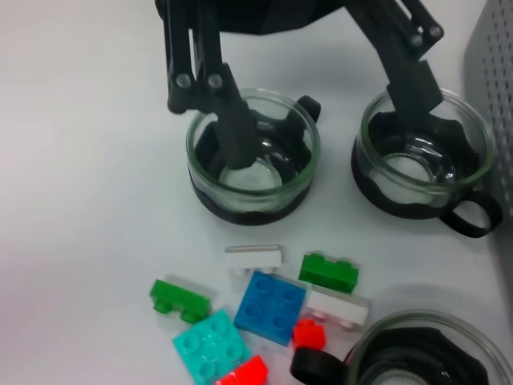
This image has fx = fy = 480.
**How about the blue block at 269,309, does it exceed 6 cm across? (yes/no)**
no

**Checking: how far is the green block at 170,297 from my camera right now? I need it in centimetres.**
roughly 25.6 cm

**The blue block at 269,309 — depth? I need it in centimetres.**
roughly 25.8 cm

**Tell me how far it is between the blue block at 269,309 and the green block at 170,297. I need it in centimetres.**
roughly 5.3 cm

